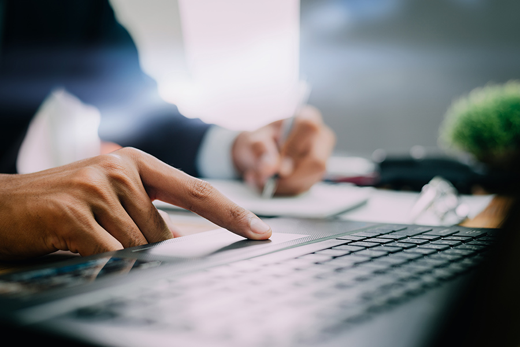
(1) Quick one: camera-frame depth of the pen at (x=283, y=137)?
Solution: 563mm or so.
